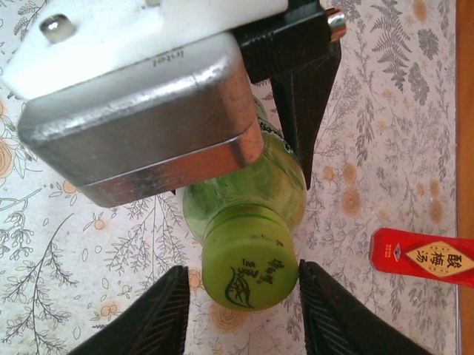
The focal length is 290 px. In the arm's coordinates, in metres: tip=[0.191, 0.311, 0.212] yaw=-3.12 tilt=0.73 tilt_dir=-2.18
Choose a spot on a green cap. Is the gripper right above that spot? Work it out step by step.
Green cap: pixel (250, 274)
Where the gripper would land: (244, 276)
Error right in the picture ≈ -0.003 m
Error up in the picture ≈ 0.003 m
Picture right, in the arm's axes = (cos(yaw), sin(yaw)) = (cos(-3.12), sin(-3.12)) = (-1.000, -0.022)
Picture up, in the arm's axes = (-sin(yaw), cos(yaw)) = (0.022, -1.000)
Move = error right * picture right + error up * picture up = -0.003 * (-1.000, -0.022) + 0.003 * (0.022, -1.000) = (0.003, -0.003) m
New position = tip + move = (0.191, 0.311) + (0.003, -0.003) = (0.194, 0.308) m
Length of the move = sqrt(0.003^2 + (-0.003)^2) = 0.004 m
Lined up (within 0.02 m)? 0.004 < 0.02, so yes
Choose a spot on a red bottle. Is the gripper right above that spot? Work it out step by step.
Red bottle: pixel (422, 256)
Where the gripper would land: (244, 276)
Error right in the picture ≈ 0.311 m
Error up in the picture ≈ -0.038 m, ignoring height (the point only appears above the landing spot because of the viewpoint)
Picture right, in the arm's axes = (cos(yaw), sin(yaw)) = (cos(-3.12), sin(-3.12)) = (-1.000, -0.022)
Picture up, in the arm's axes = (-sin(yaw), cos(yaw)) = (0.022, -1.000)
Move = error right * picture right + error up * picture up = 0.311 * (-1.000, -0.022) + (-0.038) * (0.022, -1.000) = (-0.312, 0.031) m
New position = tip + move = (0.191, 0.311) + (-0.312, 0.031) = (-0.121, 0.342) m
Length of the move = sqrt((-0.312)^2 + 0.031^2) = 0.314 m
Lined up (within 0.02 m)? 0.314 >= 0.02, so no
